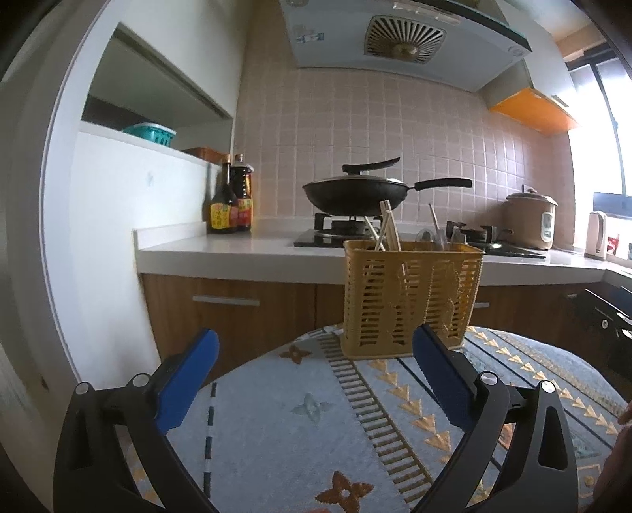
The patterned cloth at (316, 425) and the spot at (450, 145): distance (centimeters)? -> Just about 114.6 cm.
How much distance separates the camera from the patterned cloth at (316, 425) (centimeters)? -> Close to 18.9 cm.
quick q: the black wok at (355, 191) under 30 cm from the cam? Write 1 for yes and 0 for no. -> 0
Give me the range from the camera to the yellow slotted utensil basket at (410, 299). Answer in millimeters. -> 273 mm, roughly.
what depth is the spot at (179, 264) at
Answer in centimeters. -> Approximately 42.2 cm.
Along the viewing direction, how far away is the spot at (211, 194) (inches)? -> I'd estimate 30.8 in.
